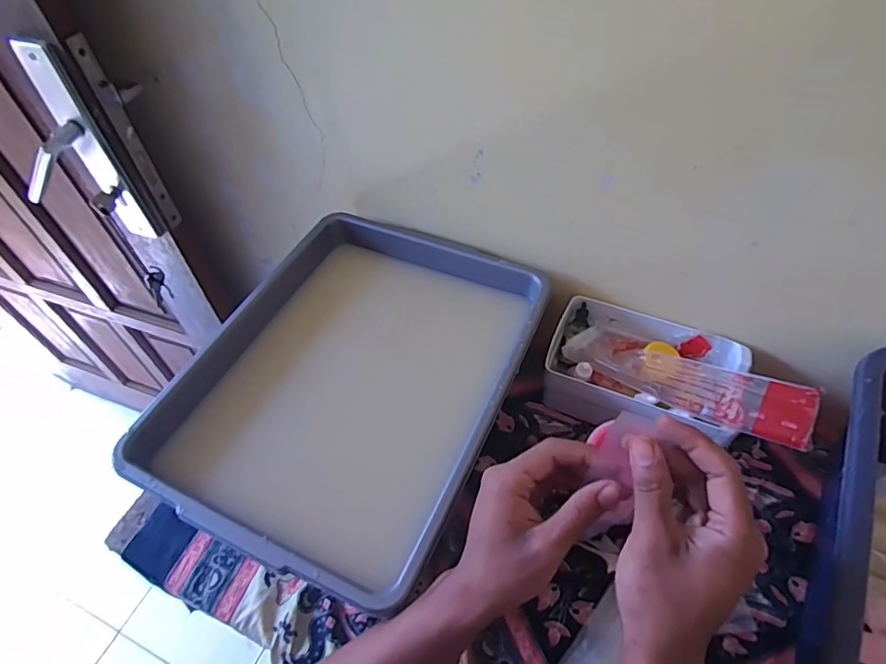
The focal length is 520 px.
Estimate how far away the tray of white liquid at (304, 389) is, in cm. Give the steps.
Edge pixels: (411, 229), (254, 559)
Real span: about 39.0 cm
Span in pixels = sqrt((411 - 254)^2 + (559 - 229)^2) = 365 px
Depth = focal length * real span / span in pixels = 520 * 39.0 / 365 = 55.6 cm
